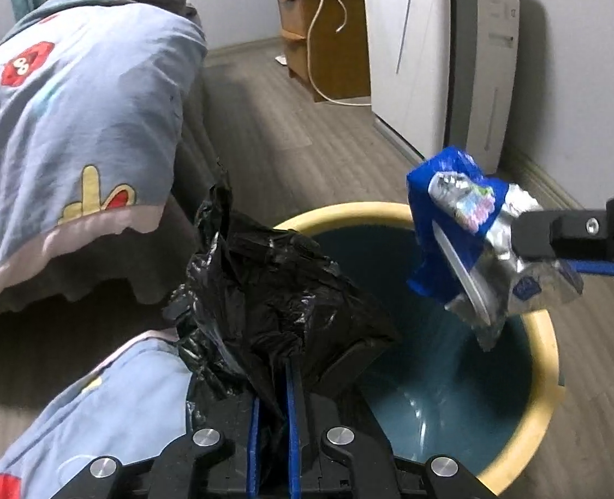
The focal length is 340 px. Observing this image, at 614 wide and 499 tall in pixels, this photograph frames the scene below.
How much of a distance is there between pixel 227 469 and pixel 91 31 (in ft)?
1.27

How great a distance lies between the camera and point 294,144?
3.198 feet

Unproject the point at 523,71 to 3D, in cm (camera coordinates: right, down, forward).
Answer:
(54.5, -46.0, 62.4)

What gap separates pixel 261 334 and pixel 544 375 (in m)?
0.19

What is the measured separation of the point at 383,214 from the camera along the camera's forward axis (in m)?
0.29

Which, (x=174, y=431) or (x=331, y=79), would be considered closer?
(x=174, y=431)

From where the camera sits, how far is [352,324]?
12.8 cm

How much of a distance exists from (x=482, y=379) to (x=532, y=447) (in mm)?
129

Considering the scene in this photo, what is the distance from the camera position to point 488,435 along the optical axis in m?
0.21

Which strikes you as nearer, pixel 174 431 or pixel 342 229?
pixel 174 431

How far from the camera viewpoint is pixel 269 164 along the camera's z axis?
2.943 ft

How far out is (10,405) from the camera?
41.2 cm

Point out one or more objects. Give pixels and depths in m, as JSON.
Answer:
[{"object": "bin bag", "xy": [270, 300], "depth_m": 0.119}, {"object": "wrapper", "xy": [468, 233], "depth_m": 0.135}]

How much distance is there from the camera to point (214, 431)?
7.0cm

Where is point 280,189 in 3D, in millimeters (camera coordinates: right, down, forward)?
(-61, -145, 801)

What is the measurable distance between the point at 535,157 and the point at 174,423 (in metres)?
0.92

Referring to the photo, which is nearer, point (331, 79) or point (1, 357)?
point (1, 357)

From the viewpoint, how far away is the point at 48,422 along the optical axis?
0.603 feet
